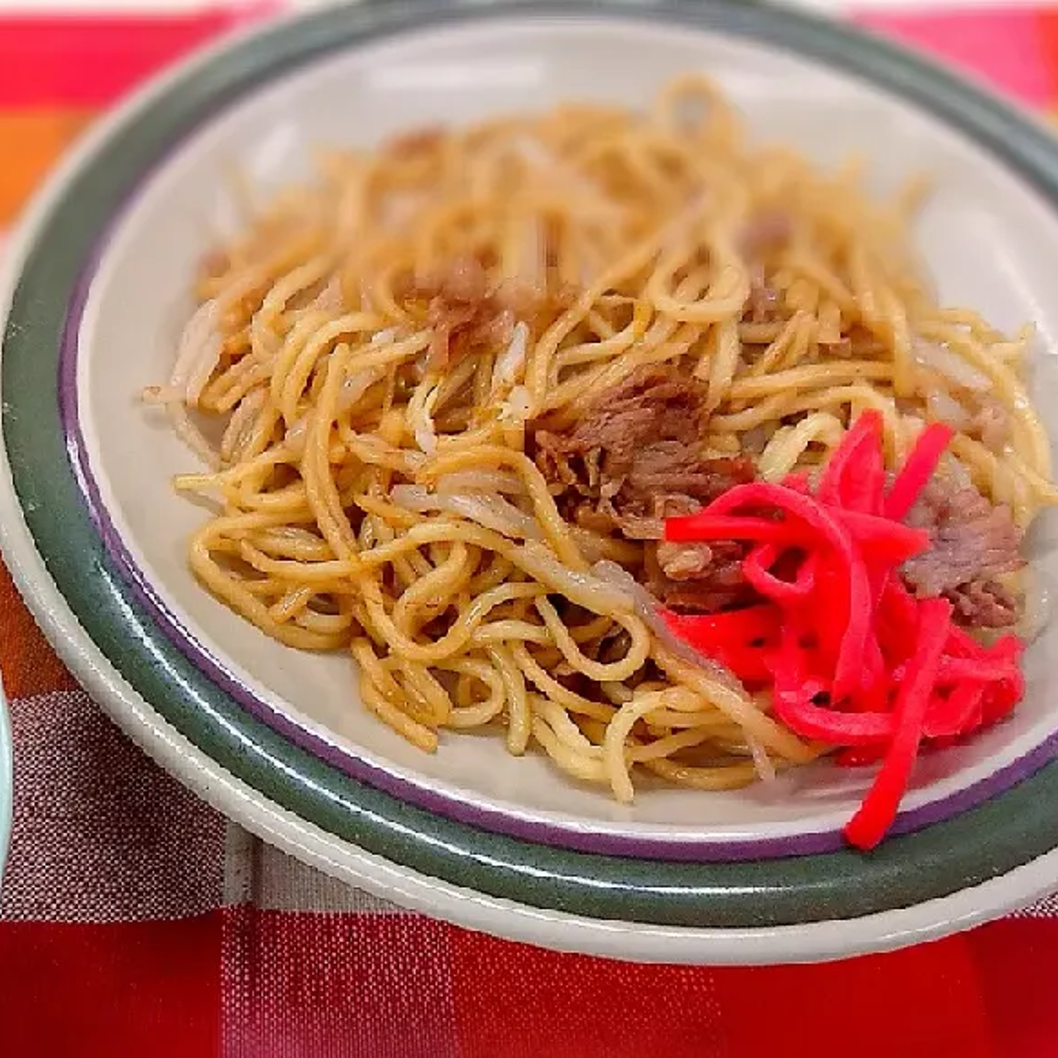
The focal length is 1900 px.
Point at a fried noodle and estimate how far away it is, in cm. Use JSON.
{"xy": [503, 356], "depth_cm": 36.0}
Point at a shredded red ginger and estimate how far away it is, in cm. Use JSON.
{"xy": [850, 619], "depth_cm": 31.5}
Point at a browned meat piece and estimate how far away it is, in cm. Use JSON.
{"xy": [648, 480], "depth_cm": 34.0}
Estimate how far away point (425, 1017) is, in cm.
30.3
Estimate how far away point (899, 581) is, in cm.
32.7
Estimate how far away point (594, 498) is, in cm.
34.1
